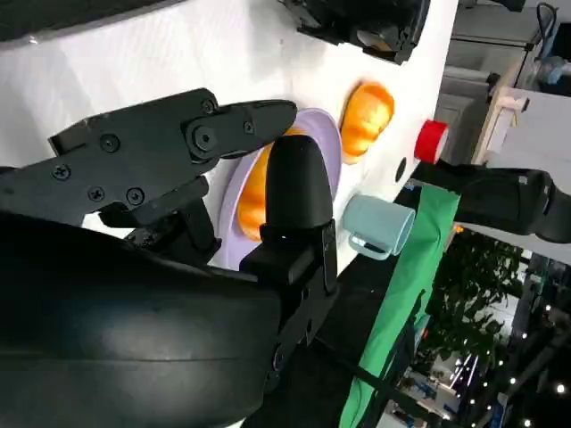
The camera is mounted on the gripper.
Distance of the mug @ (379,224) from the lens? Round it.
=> 52 cm
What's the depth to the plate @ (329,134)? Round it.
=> 37 cm
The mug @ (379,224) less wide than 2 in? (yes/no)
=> no
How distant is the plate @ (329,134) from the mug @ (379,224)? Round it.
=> 20 cm
